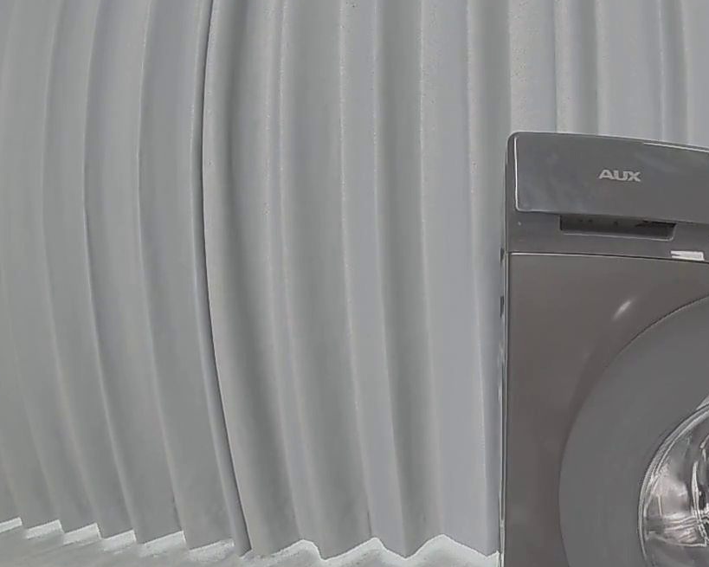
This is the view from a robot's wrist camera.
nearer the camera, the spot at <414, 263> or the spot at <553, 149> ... The spot at <553, 149>.
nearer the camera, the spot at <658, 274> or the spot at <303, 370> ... The spot at <658, 274>.
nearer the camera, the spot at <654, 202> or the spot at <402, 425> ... The spot at <654, 202>.
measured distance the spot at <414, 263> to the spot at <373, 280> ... 3.8 inches.
